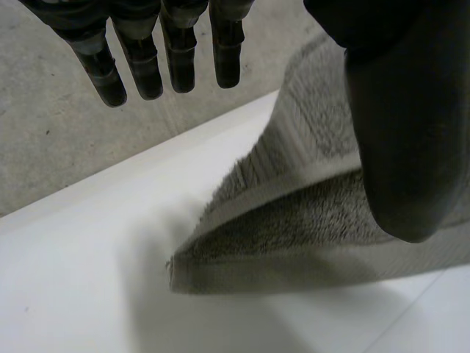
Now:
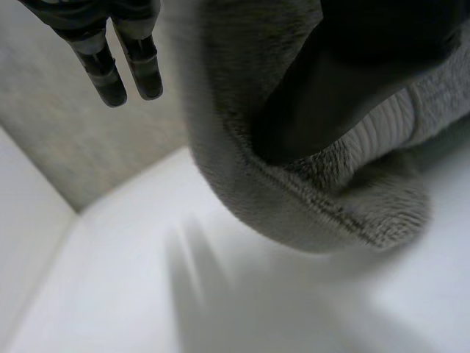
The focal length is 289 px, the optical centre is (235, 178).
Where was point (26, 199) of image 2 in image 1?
out of view
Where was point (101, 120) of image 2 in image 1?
out of view
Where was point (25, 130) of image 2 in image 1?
out of view
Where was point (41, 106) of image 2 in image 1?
out of view
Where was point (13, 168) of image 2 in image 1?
out of view
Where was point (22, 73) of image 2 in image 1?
out of view
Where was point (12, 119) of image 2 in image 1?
out of view
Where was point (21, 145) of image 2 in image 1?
out of view
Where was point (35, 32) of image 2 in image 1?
out of view
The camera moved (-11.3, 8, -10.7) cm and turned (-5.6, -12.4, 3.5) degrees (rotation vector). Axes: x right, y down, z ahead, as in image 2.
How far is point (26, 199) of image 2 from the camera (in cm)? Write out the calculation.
In image 1: out of view, so can't triangulate
Estimated depth ≈ 49.9 cm
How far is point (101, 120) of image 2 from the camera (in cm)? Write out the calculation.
In image 1: out of view, so can't triangulate
Estimated depth ≈ 61.7 cm
